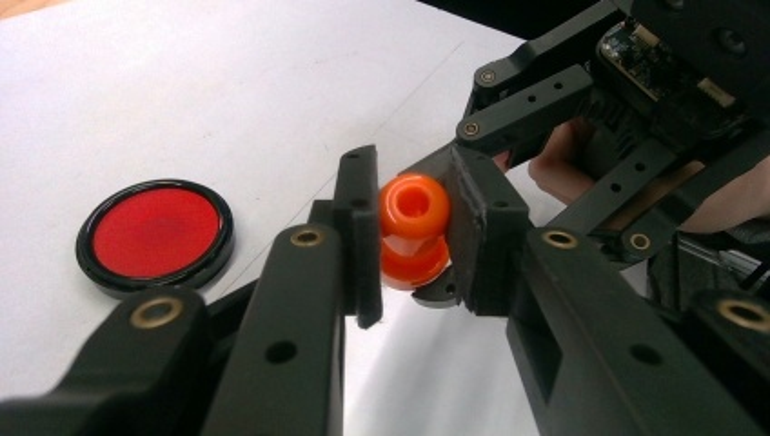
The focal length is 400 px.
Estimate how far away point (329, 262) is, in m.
0.070
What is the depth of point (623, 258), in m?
0.119
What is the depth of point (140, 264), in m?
0.179
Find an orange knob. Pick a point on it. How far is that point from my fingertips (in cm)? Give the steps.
Where the fingertips would meet: at (402, 201), depth: about 10.8 cm
Orange knob: at (413, 197), depth: about 10.5 cm
Ahead = object depth - fingertip depth = 10.5 - 10.8 = -0.3 cm
Right of the fingertips: about 0.3 cm
Down from the fingertips: about -0.1 cm
Straight-line distance = sqrt(ahead^2 + right^2 + down^2) = sqrt((-0.3)^2 + 0.3^2 + (-0.1)^2) = 0.4 cm
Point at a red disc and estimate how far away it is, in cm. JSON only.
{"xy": [157, 231], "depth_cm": 19.1}
